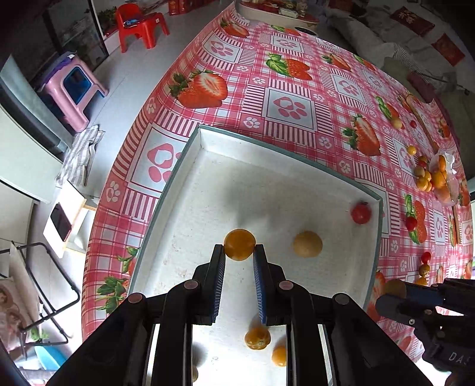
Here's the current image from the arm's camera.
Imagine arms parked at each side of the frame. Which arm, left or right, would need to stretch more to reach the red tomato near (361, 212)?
left
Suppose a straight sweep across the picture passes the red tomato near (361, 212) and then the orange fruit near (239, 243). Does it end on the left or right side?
left
